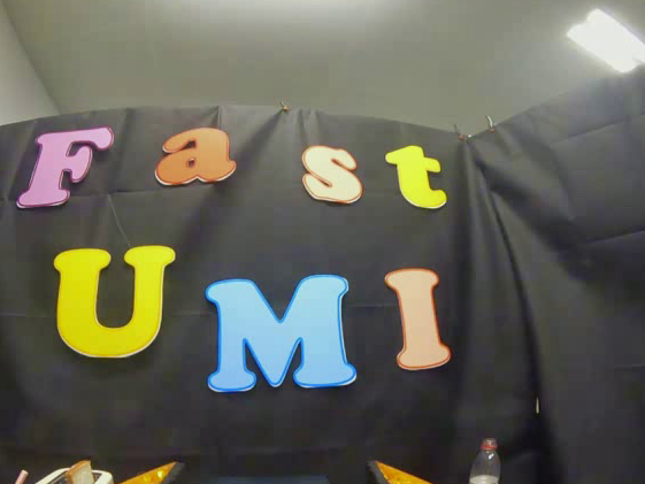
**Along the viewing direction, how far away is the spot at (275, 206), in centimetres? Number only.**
103.2

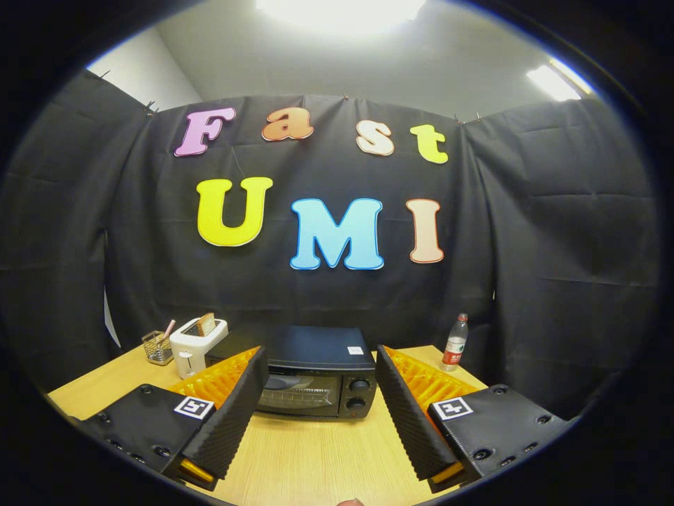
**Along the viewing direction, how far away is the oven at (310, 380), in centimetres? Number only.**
34.7

